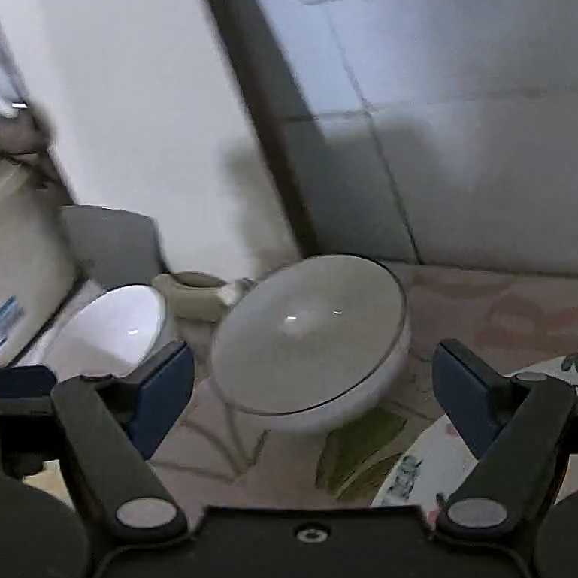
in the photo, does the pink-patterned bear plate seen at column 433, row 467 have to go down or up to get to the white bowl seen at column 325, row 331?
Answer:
up
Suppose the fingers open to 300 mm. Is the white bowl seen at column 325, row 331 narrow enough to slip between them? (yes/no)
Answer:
Yes.
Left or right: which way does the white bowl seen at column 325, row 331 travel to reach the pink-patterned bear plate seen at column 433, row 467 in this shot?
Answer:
right
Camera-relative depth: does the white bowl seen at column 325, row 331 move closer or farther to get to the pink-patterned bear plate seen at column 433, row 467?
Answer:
closer
